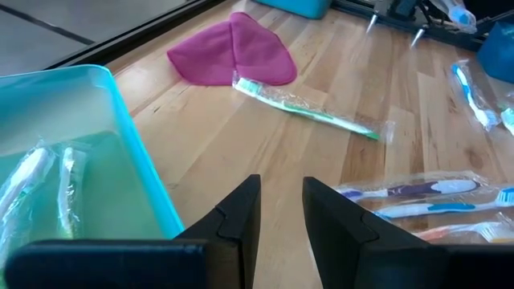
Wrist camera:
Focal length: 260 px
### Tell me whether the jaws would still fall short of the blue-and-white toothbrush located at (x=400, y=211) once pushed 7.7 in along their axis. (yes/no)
no

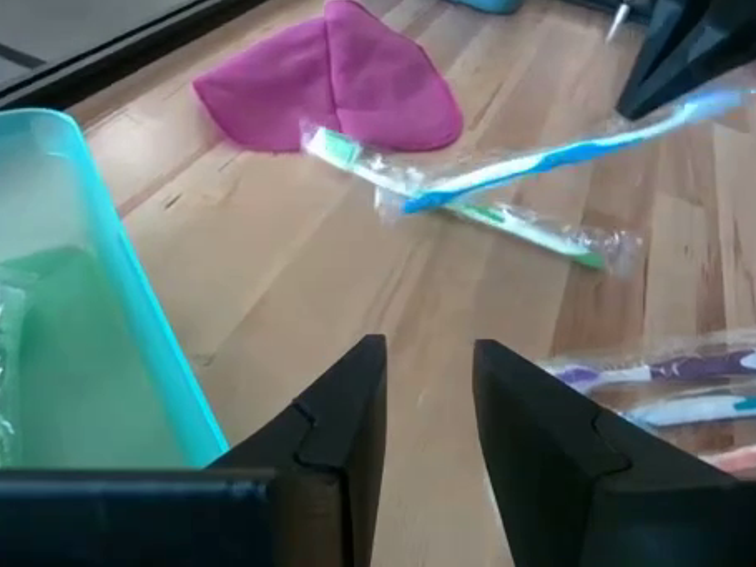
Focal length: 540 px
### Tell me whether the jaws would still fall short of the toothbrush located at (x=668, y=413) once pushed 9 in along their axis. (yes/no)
no

